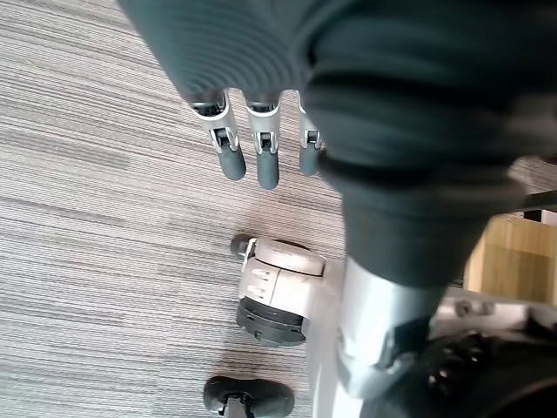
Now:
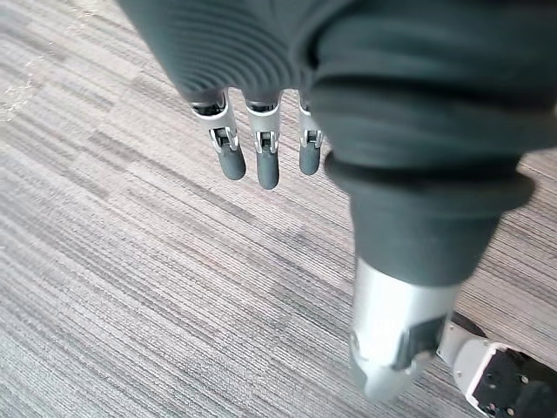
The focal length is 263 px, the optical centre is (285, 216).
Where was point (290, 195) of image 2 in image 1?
[148, 194]
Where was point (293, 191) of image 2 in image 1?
[150, 190]
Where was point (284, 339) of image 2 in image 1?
[177, 299]
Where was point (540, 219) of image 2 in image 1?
hidden
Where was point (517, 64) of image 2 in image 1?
on the gripper
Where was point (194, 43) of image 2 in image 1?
on the gripper
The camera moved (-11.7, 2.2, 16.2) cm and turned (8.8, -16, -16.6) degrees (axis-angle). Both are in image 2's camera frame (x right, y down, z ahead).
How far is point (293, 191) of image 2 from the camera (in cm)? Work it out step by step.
Same point in image 1: (150, 190)
Lens distortion: small
Corrected for the turn = (150, 190) rotated by (-8.8, 16, 16.6) degrees = (239, 207)
Shift in x = 239 - 293 = -54 px
Pixels from centre = 239 - 285 = -46 px
Depth = (focal length * move right - pixels from centre * move ahead) / shift = (263 * (-11.7) - (-46) * 16.2) / (-54) = (-3077.1 - (-745.2)) / (-54) = -2331.9 / (-54) = 43.2 cm
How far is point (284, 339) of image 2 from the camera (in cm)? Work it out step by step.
Same point in image 1: (177, 299)
Lens distortion: small
Corrected for the turn = (177, 299) rotated by (-8.8, 16, 16.6) degrees = (228, 313)
Shift in x = 228 - 284 = -56 px
Pixels from centre = 228 - 285 = -57 px
Depth = (focal length * move right - pixels from centre * move ahead) / shift = (263 * (-11.7) - (-57) * 16.2) / (-56) = (-3077.1 - (-923.4)) / (-56) = -2153.7 / (-56) = 38.5 cm
